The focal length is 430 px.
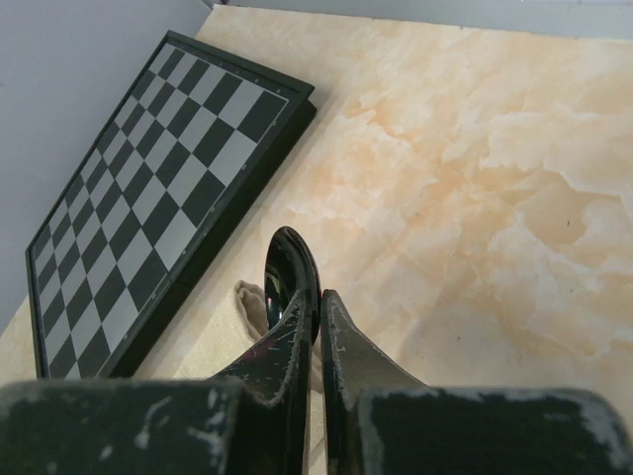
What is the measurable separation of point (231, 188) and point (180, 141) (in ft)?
0.35

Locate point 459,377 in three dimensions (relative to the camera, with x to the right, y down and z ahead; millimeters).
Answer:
(58, 56, 169)

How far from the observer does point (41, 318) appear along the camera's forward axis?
41.1 cm

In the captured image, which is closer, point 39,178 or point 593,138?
point 593,138

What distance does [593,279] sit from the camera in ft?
0.50

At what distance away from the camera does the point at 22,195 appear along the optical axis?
0.51m

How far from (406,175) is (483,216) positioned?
0.05 meters

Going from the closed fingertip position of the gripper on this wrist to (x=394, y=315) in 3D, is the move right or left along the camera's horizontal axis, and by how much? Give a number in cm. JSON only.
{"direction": "right", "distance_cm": 3.5}

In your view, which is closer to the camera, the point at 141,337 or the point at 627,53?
the point at 627,53

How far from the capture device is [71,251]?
425mm

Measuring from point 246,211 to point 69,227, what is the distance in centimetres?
26.1

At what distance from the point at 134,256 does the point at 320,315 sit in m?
0.26

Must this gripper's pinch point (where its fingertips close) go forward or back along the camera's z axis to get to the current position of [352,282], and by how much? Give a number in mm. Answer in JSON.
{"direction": "forward", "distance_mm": 72}

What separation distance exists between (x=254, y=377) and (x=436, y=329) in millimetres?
124

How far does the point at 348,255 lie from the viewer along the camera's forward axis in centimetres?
23.0

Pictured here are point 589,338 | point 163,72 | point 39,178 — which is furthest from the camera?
point 39,178

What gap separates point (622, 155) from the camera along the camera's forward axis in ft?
0.53

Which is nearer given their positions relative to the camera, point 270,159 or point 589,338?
point 589,338

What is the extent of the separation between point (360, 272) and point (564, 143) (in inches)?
4.32

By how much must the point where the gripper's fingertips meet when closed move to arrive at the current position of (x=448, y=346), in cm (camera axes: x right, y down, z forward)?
(5.4, 2.4, 2.8)

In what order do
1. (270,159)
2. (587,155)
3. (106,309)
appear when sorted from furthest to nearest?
(106,309)
(270,159)
(587,155)

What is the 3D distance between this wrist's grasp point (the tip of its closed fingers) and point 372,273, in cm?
7.2

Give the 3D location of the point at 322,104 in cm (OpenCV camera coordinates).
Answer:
(0.5, -9.2, 29.6)

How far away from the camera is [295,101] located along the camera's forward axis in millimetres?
281

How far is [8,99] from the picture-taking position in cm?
46.9

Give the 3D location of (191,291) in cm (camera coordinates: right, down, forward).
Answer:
(-8.8, 3.8, 30.6)

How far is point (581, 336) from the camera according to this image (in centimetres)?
14.8
